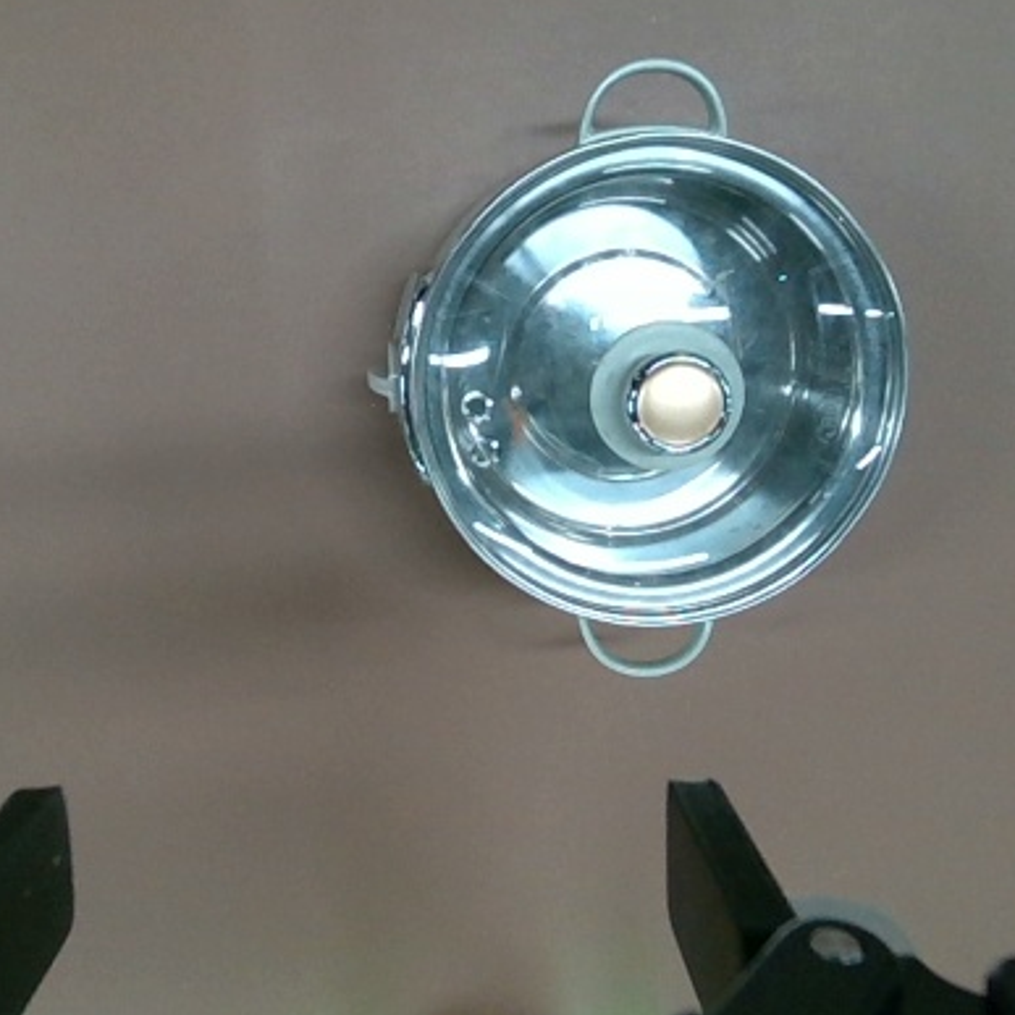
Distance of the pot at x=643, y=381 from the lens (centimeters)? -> approx. 45 centimeters
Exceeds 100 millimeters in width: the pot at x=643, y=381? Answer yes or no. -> yes
